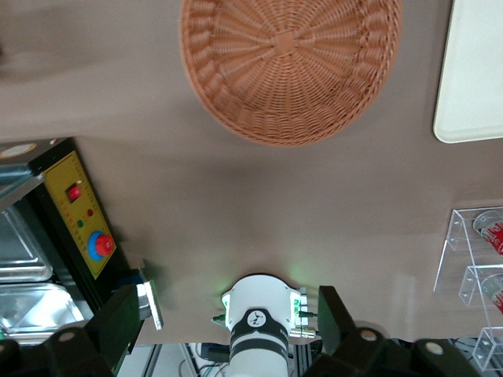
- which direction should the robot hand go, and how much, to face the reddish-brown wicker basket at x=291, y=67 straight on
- right: 7.1 centimeters; up: 18.9 centimeters
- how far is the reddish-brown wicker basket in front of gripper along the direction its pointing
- 33.5 centimeters
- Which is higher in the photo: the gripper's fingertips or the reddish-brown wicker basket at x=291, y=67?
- the reddish-brown wicker basket at x=291, y=67
